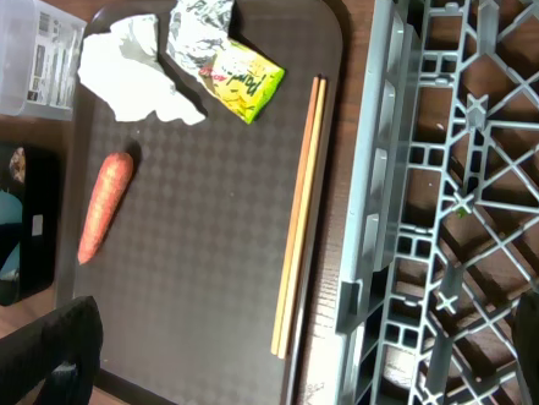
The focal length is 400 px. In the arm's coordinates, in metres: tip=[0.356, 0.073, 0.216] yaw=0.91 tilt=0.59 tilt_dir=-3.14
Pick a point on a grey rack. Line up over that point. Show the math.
Grey rack: pixel (390, 241)
Where the gripper would land: (423, 239)
Offset right in the picture ≈ -0.021 m
Offset up in the picture ≈ -0.001 m
Picture right, in the arm's axes = (cos(yaw), sin(yaw)) = (cos(0.91), sin(0.91)) = (0.614, 0.790)
Picture up, in the arm's axes = (-sin(yaw), cos(yaw)) = (-0.790, 0.614)
Move = offset right × picture right + offset up × picture up = -0.021 × (0.614, 0.790) + (-0.001) × (-0.790, 0.614) = (-0.012, -0.017) m
Target = tip + move = (0.356, 0.073) + (-0.012, -0.017) = (0.344, 0.056) m
Length of the move = √((-0.012)² + (-0.017)²) = 0.021 m
Lined up before the move (within 0.02 m)? 0.021 ≥ 0.02, so no
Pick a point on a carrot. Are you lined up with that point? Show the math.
Carrot: pixel (115, 173)
Where the gripper would land: (423, 239)
Offset right in the picture ≈ -0.292 m
Offset up in the picture ≈ 0.051 m
Picture right, in the arm's axes = (cos(yaw), sin(yaw)) = (cos(0.91), sin(0.91)) = (0.614, 0.790)
Picture up, in the arm's axes = (-sin(yaw), cos(yaw)) = (-0.790, 0.614)
Move = offset right × picture right + offset up × picture up = -0.292 × (0.614, 0.790) + 0.051 × (-0.790, 0.614) = (-0.220, -0.199) m
Target = tip + move = (0.356, 0.073) + (-0.220, -0.199) = (0.136, -0.126) m
Length of the move = √((-0.220)² + (-0.199)²) = 0.297 m
Lined up (within 0.02 m)? 0.297 ≥ 0.02, so no
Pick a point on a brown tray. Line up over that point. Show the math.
Brown tray: pixel (181, 277)
Where the gripper would land: (423, 239)
Offset right in the picture ≈ -0.230 m
Offset up in the picture ≈ -0.050 m
Picture right, in the arm's axes = (cos(yaw), sin(yaw)) = (cos(0.91), sin(0.91)) = (0.614, 0.790)
Picture up, in the arm's axes = (-sin(yaw), cos(yaw)) = (-0.790, 0.614)
Move = offset right × picture right + offset up × picture up = -0.230 × (0.614, 0.790) + (-0.050) × (-0.790, 0.614) = (-0.102, -0.212) m
Target = tip + move = (0.356, 0.073) + (-0.102, -0.212) = (0.254, -0.139) m
Length of the move = √((-0.102)² + (-0.212)²) = 0.235 m
Lined up before the move (within 0.02 m)? 0.235 ≥ 0.02, so no
